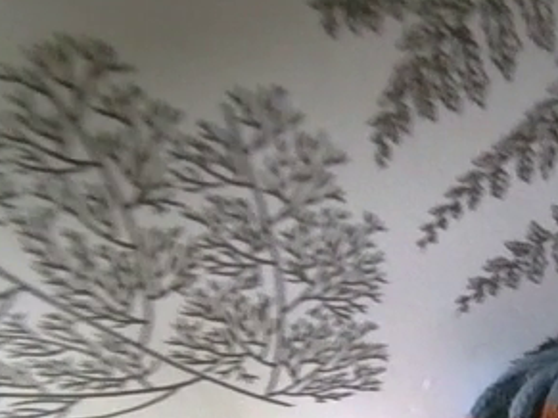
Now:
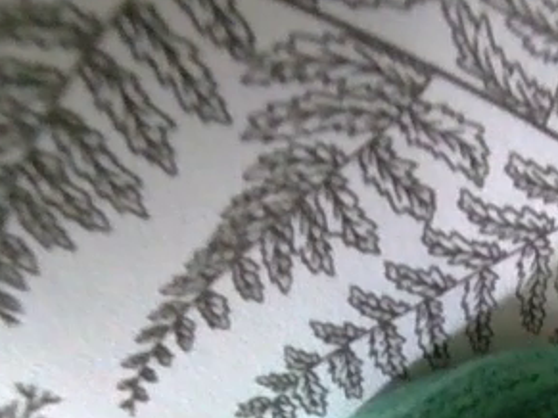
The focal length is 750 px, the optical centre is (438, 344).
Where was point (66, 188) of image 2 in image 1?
[446, 78]
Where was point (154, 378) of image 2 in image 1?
[445, 227]
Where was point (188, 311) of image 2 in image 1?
[482, 180]
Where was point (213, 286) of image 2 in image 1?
[504, 165]
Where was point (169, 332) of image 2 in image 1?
[466, 193]
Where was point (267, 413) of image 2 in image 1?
[503, 272]
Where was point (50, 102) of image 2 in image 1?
[459, 21]
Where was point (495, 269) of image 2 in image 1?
out of view
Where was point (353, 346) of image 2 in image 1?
out of view
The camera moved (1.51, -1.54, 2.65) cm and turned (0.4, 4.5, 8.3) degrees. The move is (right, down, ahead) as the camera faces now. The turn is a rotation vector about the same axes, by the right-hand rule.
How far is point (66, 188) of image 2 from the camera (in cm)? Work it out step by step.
Same point in image 1: (446, 78)
Lens distortion: small
Without the rotation = (446, 78) rotated by (-0.4, -4.5, -8.3) degrees = (349, 89)
Parallax in x = 349 - 66 = 283 px
Pixels from centre = 349 - 438 = -89 px
Depth = (focal length * move right - pixels from centre * move ahead) / parallax = (750 * 1.51 - (-89) * 2.65) / 283 = (1132.5 - (-235.85)) / 283 = 1368.35 / 283 = 4.8 cm
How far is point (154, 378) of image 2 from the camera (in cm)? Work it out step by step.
Same point in image 1: (445, 227)
Lens distortion: small
Without the rotation = (445, 227) rotated by (-0.4, -4.5, -8.3) degrees = (370, 236)
Parallax in x = 370 - 154 = 216 px
Pixels from centre = 370 - 438 = -68 px
Depth = (focal length * move right - pixels from centre * move ahead) / parallax = (750 * 1.51 - (-68) * 2.65) / 216 = (1132.5 - (-180.2)) / 216 = 1312.7 / 216 = 6.1 cm
